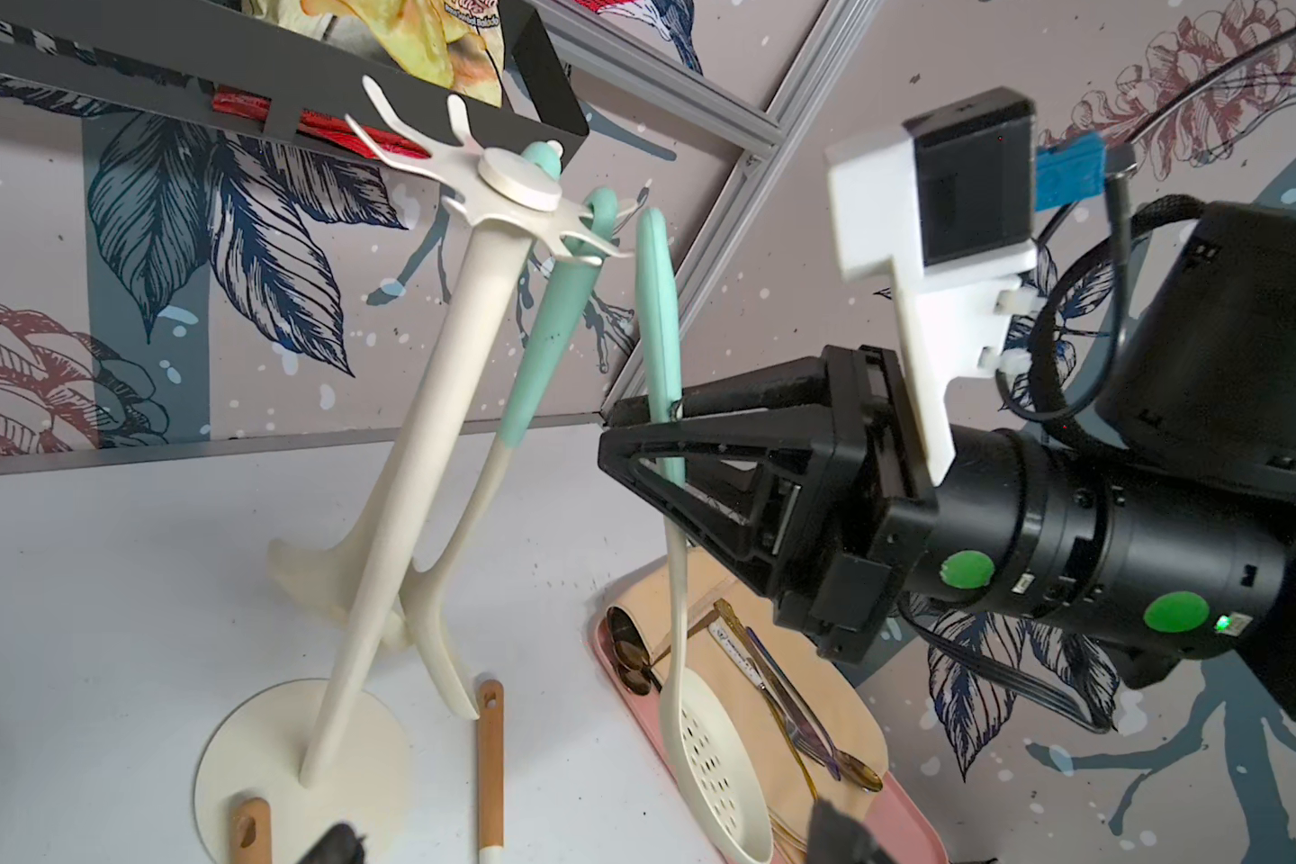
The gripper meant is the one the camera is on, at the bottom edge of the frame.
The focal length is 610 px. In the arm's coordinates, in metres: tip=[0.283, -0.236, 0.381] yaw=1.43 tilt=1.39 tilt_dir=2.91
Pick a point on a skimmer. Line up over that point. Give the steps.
Skimmer: at (652, 300)
Spot straight below the gripper: below the image
Gap right in the image ≈ 0.010 m
Gap up in the image ≈ 0.154 m
Image right, in the arm's axes = (cos(yaw), sin(yaw)) = (cos(1.43), sin(1.43)) = (0.140, 0.990)
Image up, in the arm's axes = (-sin(yaw), cos(yaw)) = (-0.990, 0.140)
Move = gap right × image right + gap up × image up = 0.010 × (0.140, 0.990) + 0.154 × (-0.990, 0.140) = (-0.151, 0.031) m
Target = tip + move = (0.283, -0.236) + (-0.151, 0.031) = (0.132, -0.205) m
Length of the move = √((-0.151)² + 0.031²) = 0.154 m
Lined up to begin with (within 0.02 m)? 0.154 ≥ 0.02, so no
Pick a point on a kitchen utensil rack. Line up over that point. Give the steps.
Kitchen utensil rack: at (400, 497)
Spot straight below the gripper: below the image
Gap right in the image ≈ -0.044 m
Gap up in the image ≈ 0.161 m
Image right, in the arm's axes = (cos(yaw), sin(yaw)) = (cos(1.43), sin(1.43)) = (0.140, 0.990)
Image up, in the arm's axes = (-sin(yaw), cos(yaw)) = (-0.990, 0.140)
Move = gap right × image right + gap up × image up = -0.044 × (0.140, 0.990) + 0.161 × (-0.990, 0.140) = (-0.166, -0.021) m
Target = tip + move = (0.283, -0.236) + (-0.166, -0.021) = (0.117, -0.257) m
Length of the move = √((-0.166)² + (-0.021)²) = 0.167 m
Lined up to begin with (within 0.02 m)? 0.167 ≥ 0.02, so no
